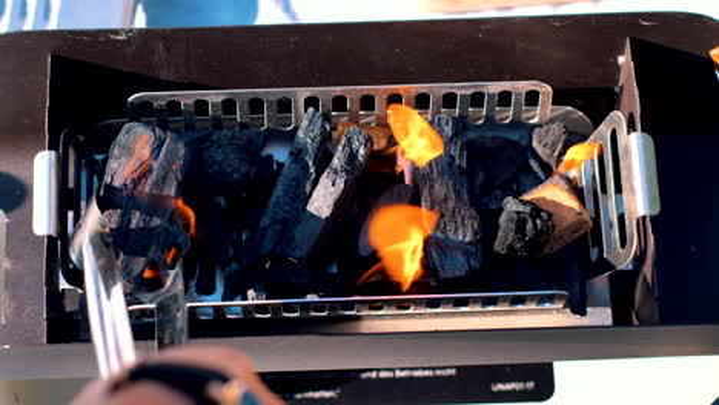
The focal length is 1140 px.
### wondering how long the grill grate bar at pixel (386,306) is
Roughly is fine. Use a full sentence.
At its longest, the grill grate bar at pixel (386,306) measures roughly 22 cm.

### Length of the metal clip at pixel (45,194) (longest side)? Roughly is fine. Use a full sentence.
The maximum extent of the metal clip at pixel (45,194) is roughly 4 cm.

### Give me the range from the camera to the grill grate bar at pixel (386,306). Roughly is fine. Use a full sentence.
The grill grate bar at pixel (386,306) lies at roughly 58 cm from the camera.

